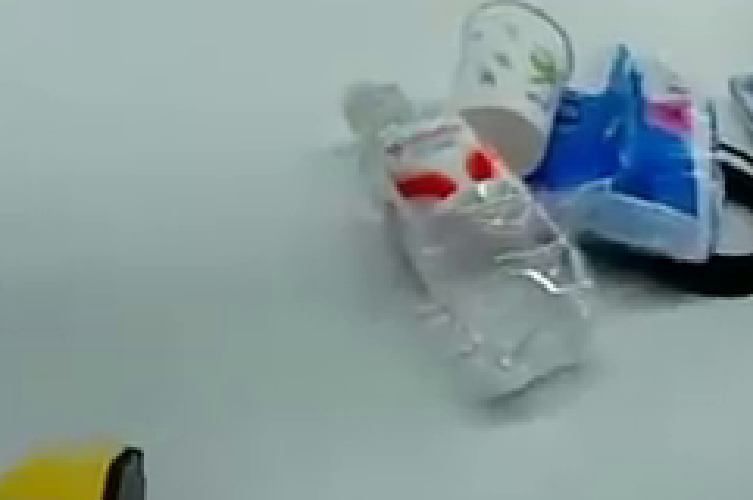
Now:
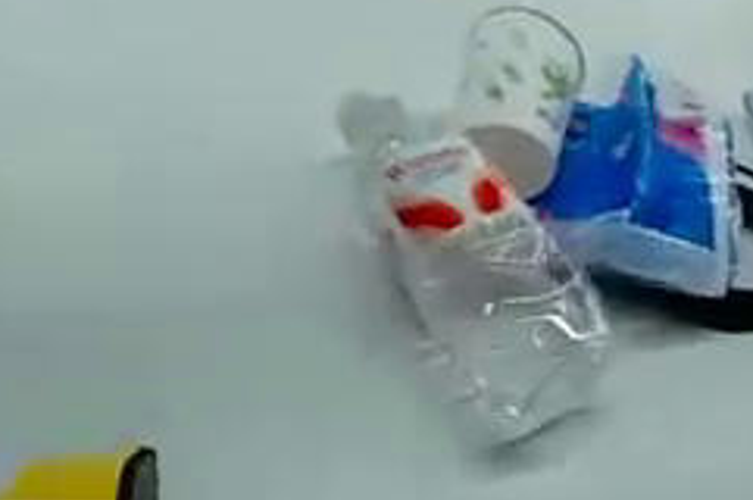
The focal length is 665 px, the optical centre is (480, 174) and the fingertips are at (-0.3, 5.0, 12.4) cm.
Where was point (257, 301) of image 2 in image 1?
[267, 274]
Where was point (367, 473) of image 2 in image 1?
[369, 425]
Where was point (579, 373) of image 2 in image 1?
[570, 329]
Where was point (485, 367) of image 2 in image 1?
[482, 324]
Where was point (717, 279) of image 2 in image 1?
[699, 245]
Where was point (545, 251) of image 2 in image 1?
[532, 215]
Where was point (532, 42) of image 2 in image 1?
[523, 33]
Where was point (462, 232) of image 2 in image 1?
[457, 198]
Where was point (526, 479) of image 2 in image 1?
[521, 429]
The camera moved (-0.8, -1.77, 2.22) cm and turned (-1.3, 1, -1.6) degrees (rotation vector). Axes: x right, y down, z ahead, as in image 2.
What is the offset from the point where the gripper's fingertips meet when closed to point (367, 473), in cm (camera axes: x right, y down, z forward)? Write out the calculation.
In image 1: (369, 425)
Lens distortion: too large to triangulate
Depth ≈ 21.7 cm
Right of the camera ≈ -4.0 cm
Down from the camera ≈ 10.6 cm
Offset = (right, down, depth) − fingertips = (-4.0, 10.6, 21.7) − (-0.3, 5.0, 12.4) = (-3.7, 5.6, 9.3) cm
Is that point where the fingertips would close? no
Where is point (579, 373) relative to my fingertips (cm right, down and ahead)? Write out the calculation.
In image 1: (570, 329)
Lens distortion: small
With the camera's turn undone = (570, 329) rotated by (1.3, -1, 1.6) degrees = (554, 315)
Shift in y = 315 − 373 = -58 px
Pixels from centre = 315 − 174 = 141 px
Depth = (focal length × move down − pixels from centre × move ahead) / shift = (665 × (-1.77) − 141 × 2.22) / (-58) = (-1177.05 − 313.02) / (-58) = -1490.07 / (-58) = 25.7 cm
Right of the camera ≈ 4.0 cm
Down from the camera ≈ 8.0 cm
Offset = (right, down, depth) − fingertips = (4.0, 8.0, 25.7) − (-0.3, 5.0, 12.4) = (4.3, 3.0, 13.3) cm
Is that point where the fingertips would close? no
